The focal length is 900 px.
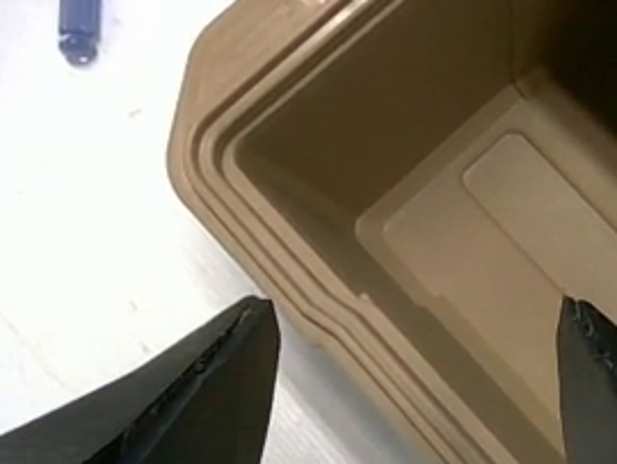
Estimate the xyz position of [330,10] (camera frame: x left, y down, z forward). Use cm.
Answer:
(-0.6, -6.0, 24.5)

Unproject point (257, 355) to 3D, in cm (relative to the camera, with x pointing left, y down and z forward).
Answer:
(0.7, 1.9, 14.0)

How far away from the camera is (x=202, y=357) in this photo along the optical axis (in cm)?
11.8

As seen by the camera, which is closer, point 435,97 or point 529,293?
point 435,97

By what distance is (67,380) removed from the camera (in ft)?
1.42

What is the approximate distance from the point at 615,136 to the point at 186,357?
0.32 m

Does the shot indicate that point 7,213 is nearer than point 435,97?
No

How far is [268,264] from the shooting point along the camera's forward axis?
0.795 feet

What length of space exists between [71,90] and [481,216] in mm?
208

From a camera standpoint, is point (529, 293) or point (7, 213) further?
point (7, 213)

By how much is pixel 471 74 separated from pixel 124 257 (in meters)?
0.19

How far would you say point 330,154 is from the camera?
1.030 feet

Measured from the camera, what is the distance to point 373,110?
1.021ft

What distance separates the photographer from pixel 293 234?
0.25 m

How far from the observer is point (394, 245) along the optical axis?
40.3cm

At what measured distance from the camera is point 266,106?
0.840ft

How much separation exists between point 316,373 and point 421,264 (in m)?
0.07

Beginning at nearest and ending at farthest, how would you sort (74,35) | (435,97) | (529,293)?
(435,97) → (529,293) → (74,35)

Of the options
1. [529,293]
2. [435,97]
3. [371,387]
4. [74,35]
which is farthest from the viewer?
[74,35]

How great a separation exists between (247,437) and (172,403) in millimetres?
36

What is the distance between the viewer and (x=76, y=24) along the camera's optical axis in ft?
1.47

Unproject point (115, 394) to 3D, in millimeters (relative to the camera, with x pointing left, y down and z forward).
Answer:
(21, 18, 106)

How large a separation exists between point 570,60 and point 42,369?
0.28m
